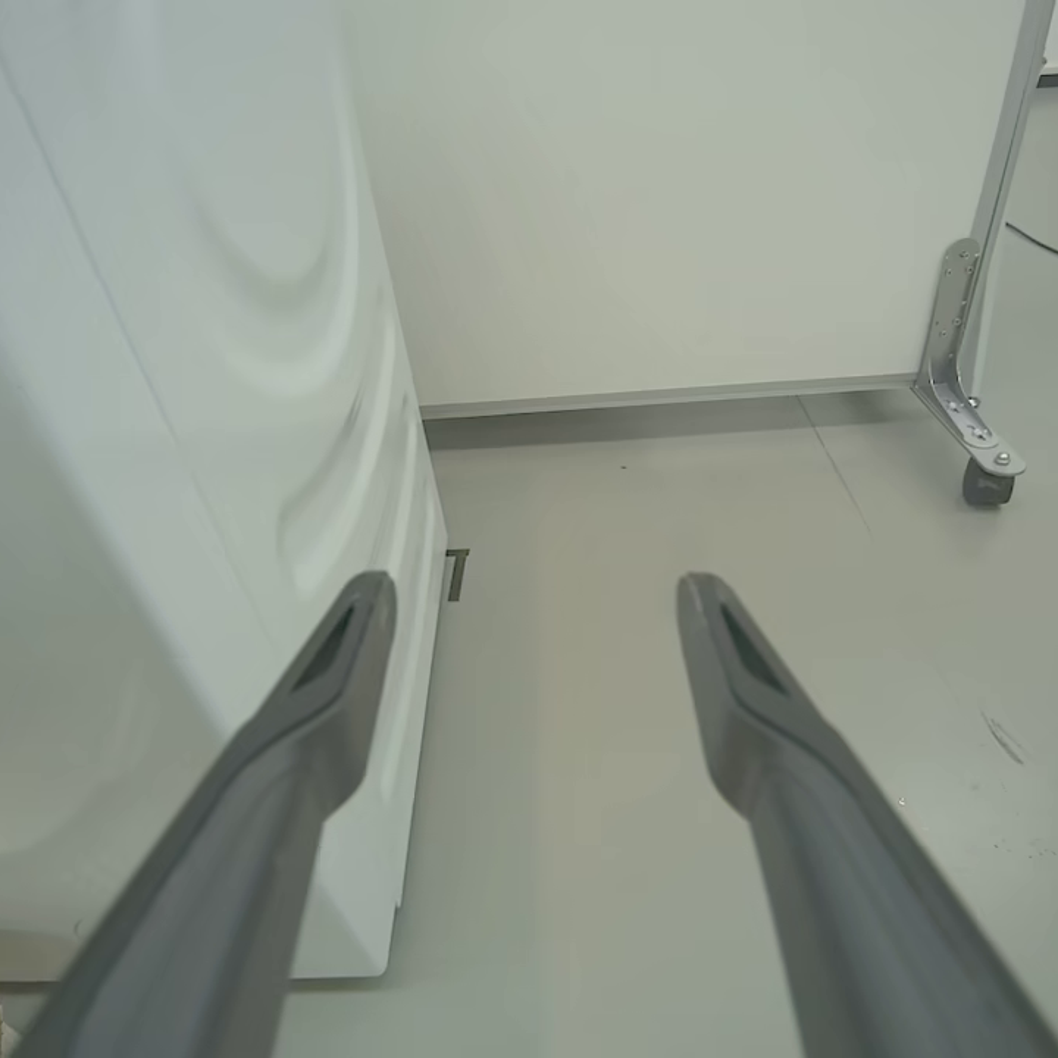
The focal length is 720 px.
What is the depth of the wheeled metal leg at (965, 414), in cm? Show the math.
Physical span ≈ 25.8 cm
Edge pixels: (939, 275), (983, 506)
Span in the image = √((983 - 939)² + (506 - 275)²) = 235 px
Distance = focal length × physical span / span in the image = 720 × 25.8 / 235 = 79.0 cm
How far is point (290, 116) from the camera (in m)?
0.410
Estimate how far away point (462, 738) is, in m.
0.630
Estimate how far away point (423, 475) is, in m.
0.724
